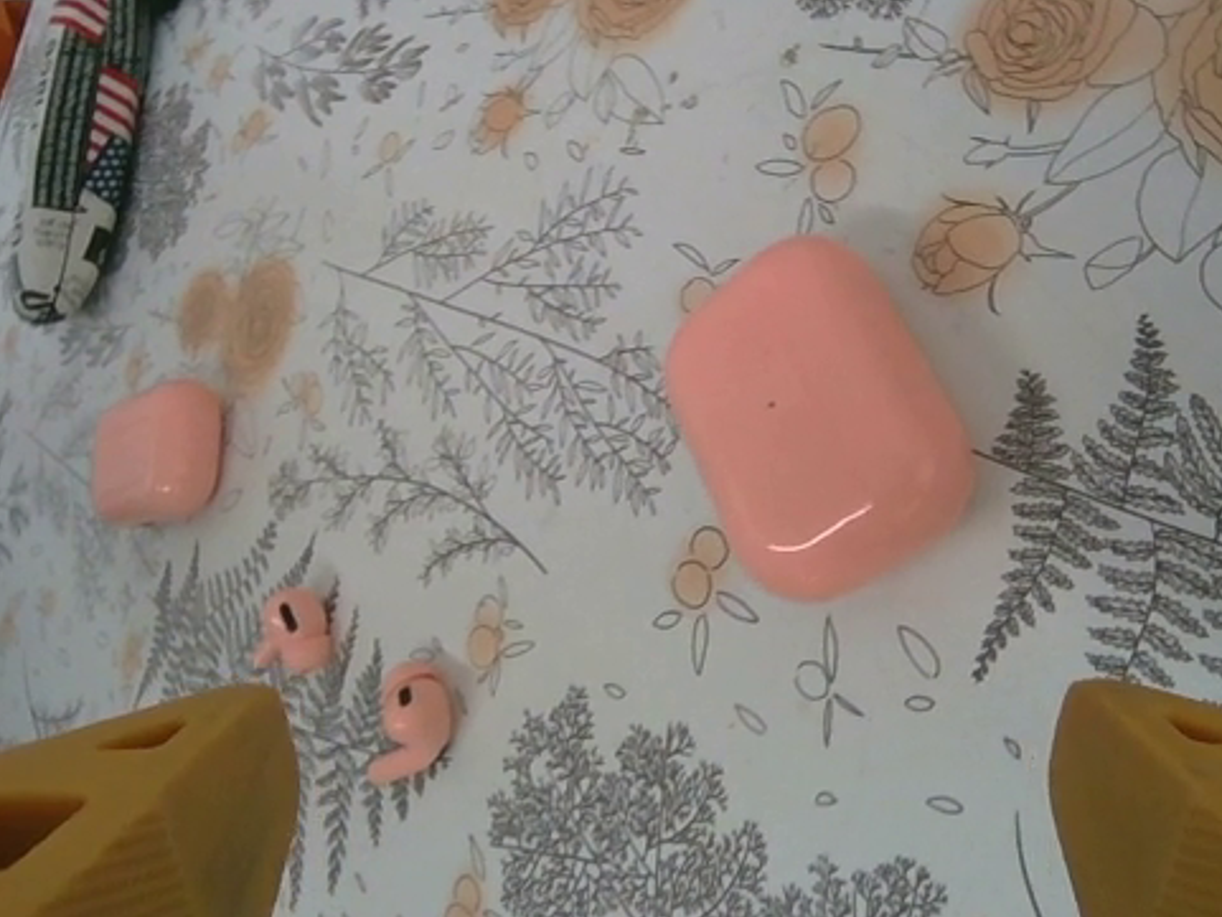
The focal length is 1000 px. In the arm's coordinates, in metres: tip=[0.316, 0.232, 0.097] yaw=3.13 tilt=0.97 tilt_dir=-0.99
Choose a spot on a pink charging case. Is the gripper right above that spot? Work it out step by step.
Pink charging case: pixel (819, 417)
Where the gripper would land: (1009, 710)
Gap right in the picture ≈ -0.018 m
Gap up in the picture ≈ 0.045 m
Picture right, in the arm's axes = (cos(yaw), sin(yaw)) = (cos(3.13), sin(3.13)) = (-1.000, 0.012)
Picture up, in the arm's axes = (-sin(yaw), cos(yaw)) = (-0.012, -1.000)
Move = gap right × picture right + gap up × picture up = -0.018 × (-1.000, 0.012) + 0.045 × (-0.012, -1.000) = (0.017, -0.045) m
Goal = tip + move = (0.316, 0.232) + (0.017, -0.045) = (0.333, 0.187) m
Length of the move = √(0.017² + (-0.045)²) = 0.048 m
Lined up (within 0.02 m)? 0.048 ≥ 0.02, so no
